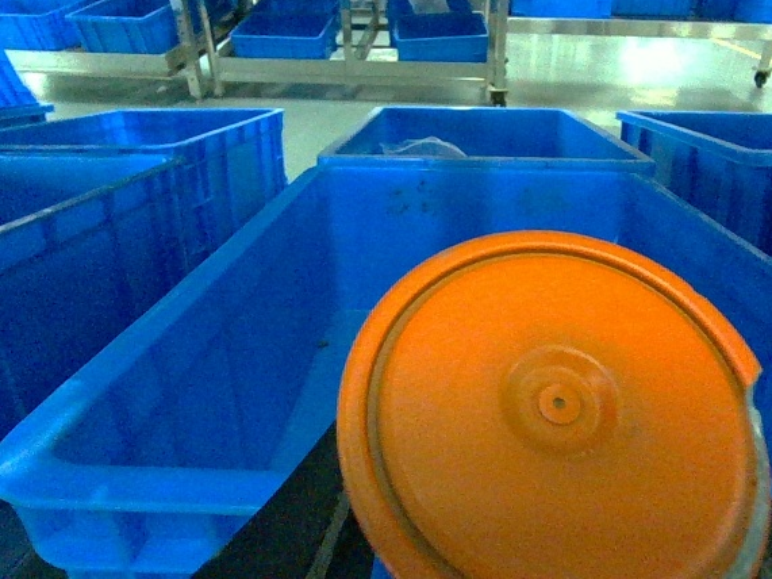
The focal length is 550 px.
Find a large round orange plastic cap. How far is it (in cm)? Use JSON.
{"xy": [548, 417], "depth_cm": 6.3}
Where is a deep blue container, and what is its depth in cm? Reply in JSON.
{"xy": [496, 138], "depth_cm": 97.5}
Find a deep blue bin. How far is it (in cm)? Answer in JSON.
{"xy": [719, 160], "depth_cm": 62.3}
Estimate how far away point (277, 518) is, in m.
0.063
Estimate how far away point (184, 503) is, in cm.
15.1
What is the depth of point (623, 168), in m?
0.536
